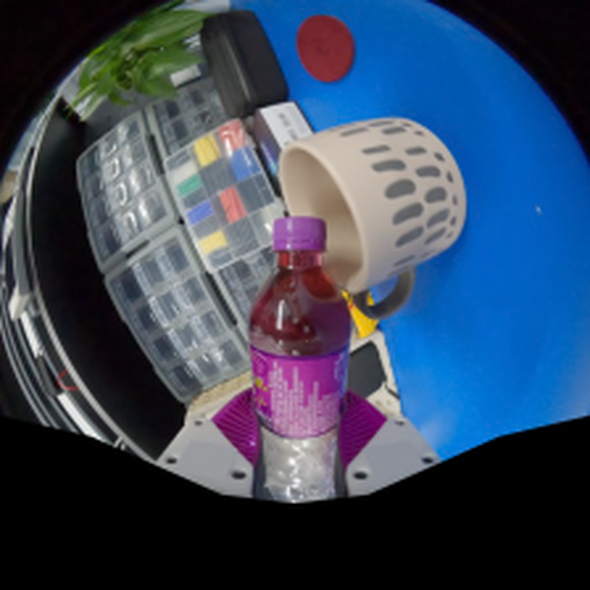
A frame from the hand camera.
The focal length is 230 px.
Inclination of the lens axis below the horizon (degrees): 8°
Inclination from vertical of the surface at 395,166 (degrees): 4°
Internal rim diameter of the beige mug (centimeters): 8.4 centimeters
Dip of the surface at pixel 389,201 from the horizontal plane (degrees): 85°
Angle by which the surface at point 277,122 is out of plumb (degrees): 0°
